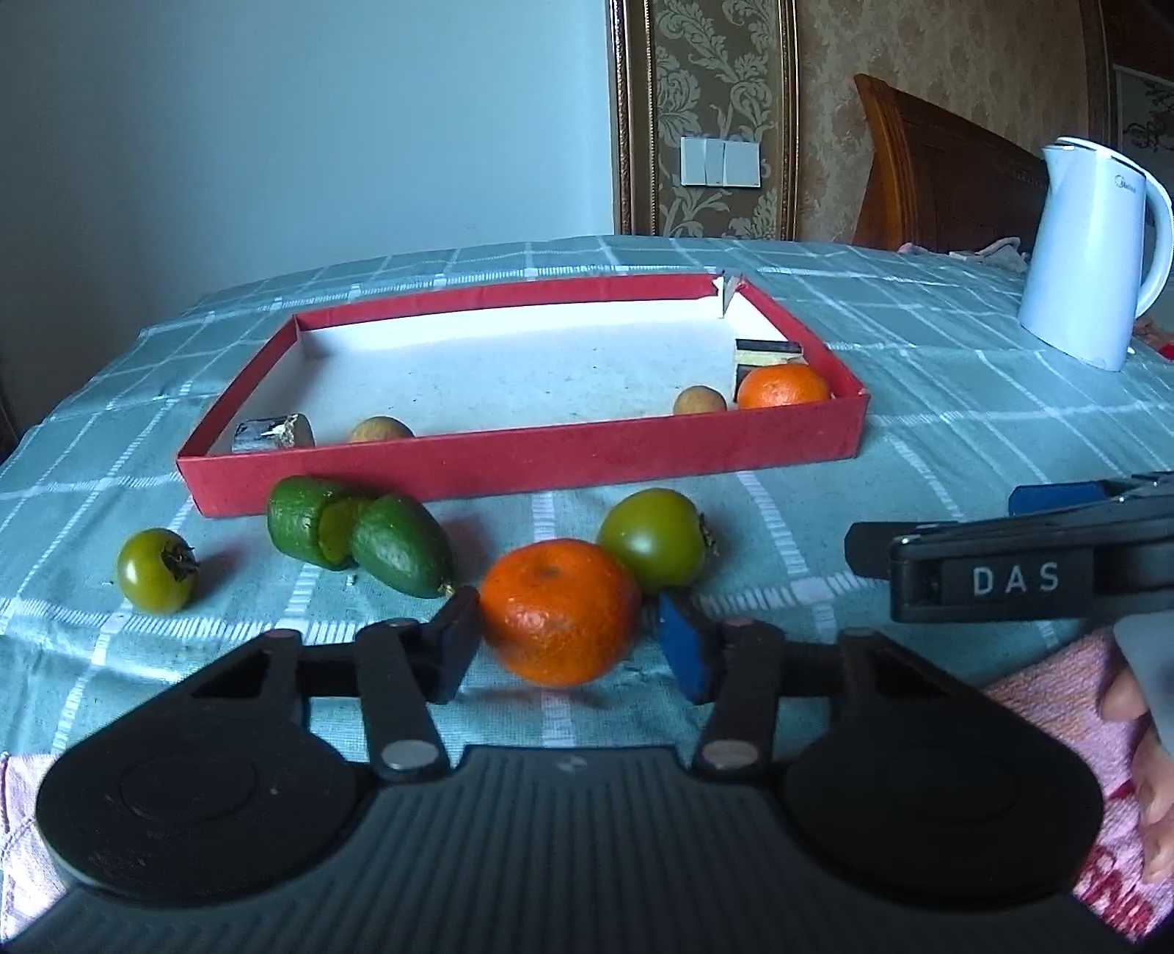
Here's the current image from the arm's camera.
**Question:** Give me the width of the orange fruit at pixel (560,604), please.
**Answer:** Around 1.6 inches across.

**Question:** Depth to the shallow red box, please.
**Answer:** That's 8.4 inches.

